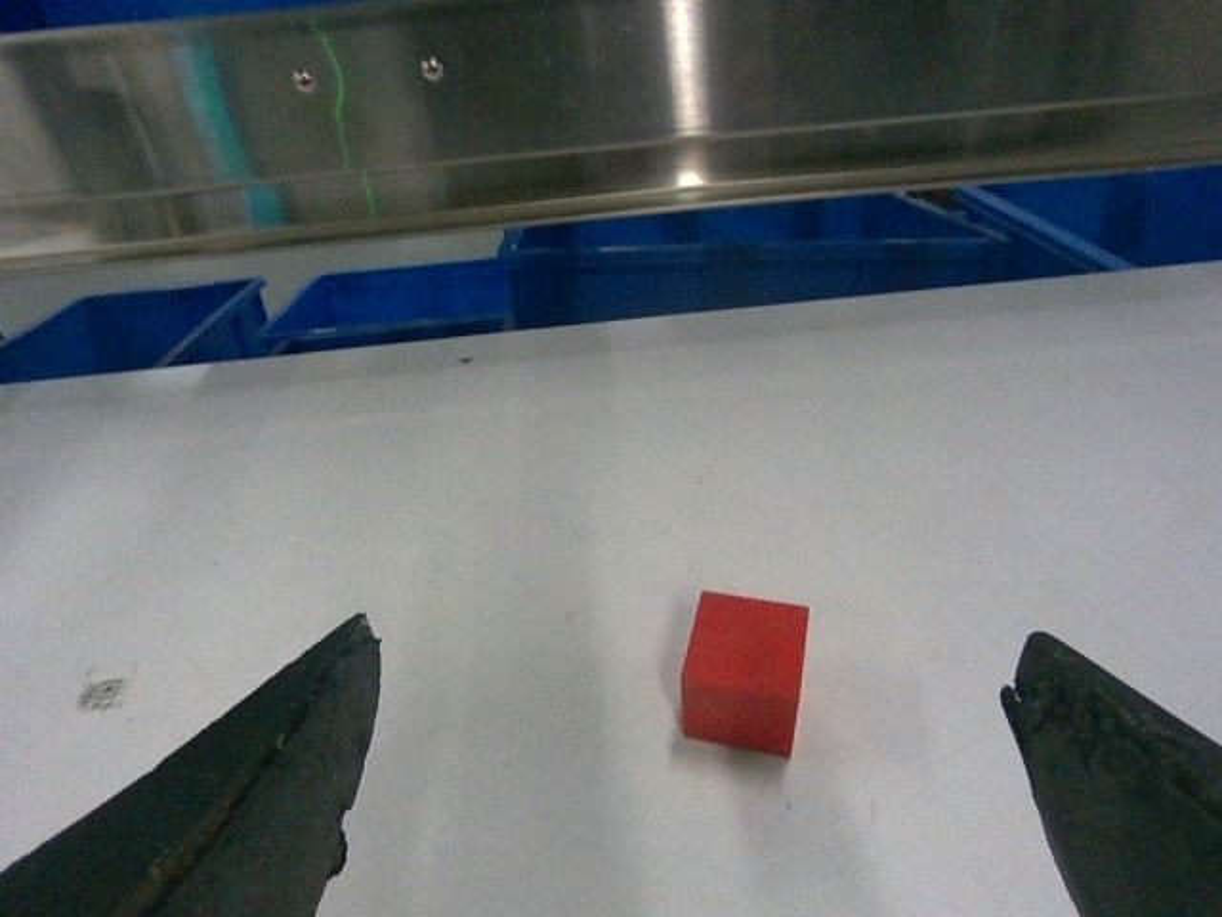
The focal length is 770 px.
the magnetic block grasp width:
3.5 centimetres.
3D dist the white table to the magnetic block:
14.9 centimetres.
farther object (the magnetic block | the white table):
The white table.
